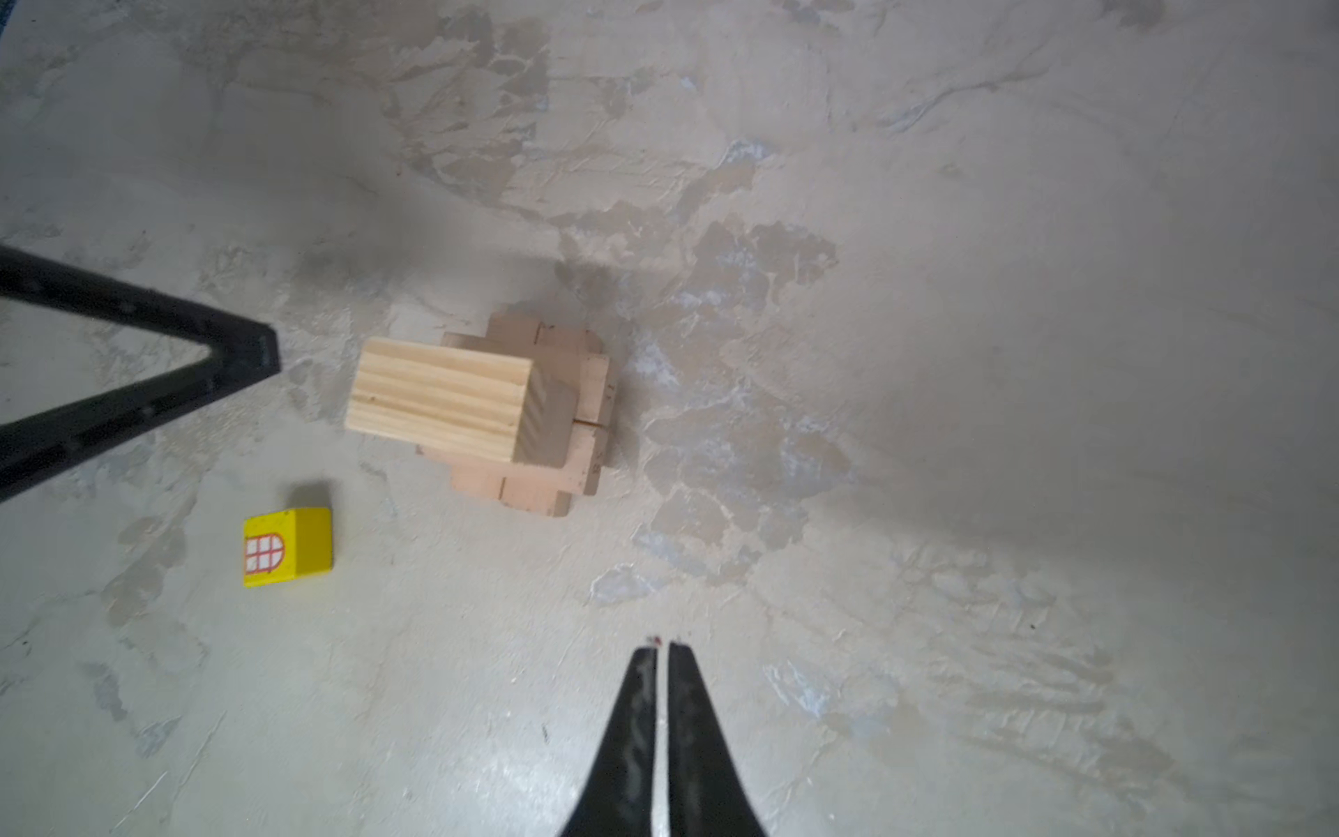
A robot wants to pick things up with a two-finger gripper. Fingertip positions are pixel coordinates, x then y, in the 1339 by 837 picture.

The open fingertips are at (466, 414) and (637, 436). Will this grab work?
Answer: No

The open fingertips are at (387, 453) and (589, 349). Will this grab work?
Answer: Yes

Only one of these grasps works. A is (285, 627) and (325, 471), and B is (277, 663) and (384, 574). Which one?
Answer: A

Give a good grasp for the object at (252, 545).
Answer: [[266, 488], [335, 608]]

